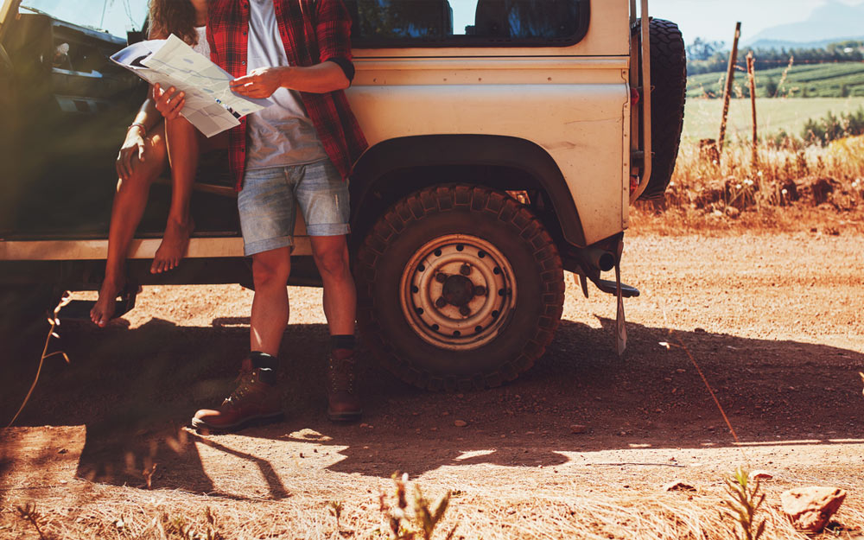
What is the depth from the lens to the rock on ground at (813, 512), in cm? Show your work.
Opposite edges: (780, 497), (845, 497)
Real span across the line of sight ≈ 17.8 cm
Span in pixels = 845 − 780 = 65 px
Focal length ≈ 720 px
Depth = focal length × real span ÷ span in pixels = 720 × 17.8 ÷ 65 = 197.2 cm
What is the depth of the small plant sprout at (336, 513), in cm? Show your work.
Opposite edges: (329, 501), (339, 533)
Real span across the line of sight ≈ 10.2 cm
Span in pixels = √((339 − 329)² + (533 − 501)²) = 34 px
Depth = focal length × real span ÷ span in pixels = 720 × 10.2 ÷ 34 = 216.0 cm
